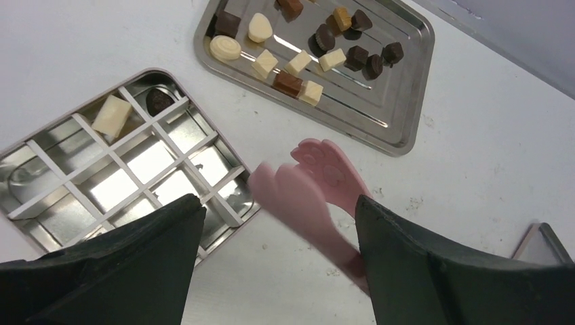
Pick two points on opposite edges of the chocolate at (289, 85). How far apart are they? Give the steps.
Actual span ≈ 3.6 cm
Opposite edges: (274, 78), (300, 90)
Span in the image = √((300 - 274)² + (90 - 78)²) = 29 px
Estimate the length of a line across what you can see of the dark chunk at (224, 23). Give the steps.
Actual span ≈ 2.7 cm
Opposite edges: (216, 22), (238, 27)
Span in the image = √((238 - 216)² + (27 - 22)²) = 23 px
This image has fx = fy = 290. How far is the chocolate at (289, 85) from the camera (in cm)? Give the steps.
Distance from the camera = focal length · actual span / span in the image = 290 · 3.6 / 29 = 36.0 cm
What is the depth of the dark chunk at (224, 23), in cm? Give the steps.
Distance from the camera = focal length · actual span / span in the image = 290 · 2.7 / 23 = 34.0 cm
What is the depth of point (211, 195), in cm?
29.2
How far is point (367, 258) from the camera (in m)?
0.125
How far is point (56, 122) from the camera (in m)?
0.252
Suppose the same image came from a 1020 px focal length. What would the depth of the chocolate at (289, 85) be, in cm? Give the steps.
Distance from the camera = focal length · actual span / span in the image = 1020 · 3.6 / 29 = 126.6 cm
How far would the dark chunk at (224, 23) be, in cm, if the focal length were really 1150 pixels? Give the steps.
Distance from the camera = focal length · actual span / span in the image = 1150 · 2.7 / 23 = 135.0 cm
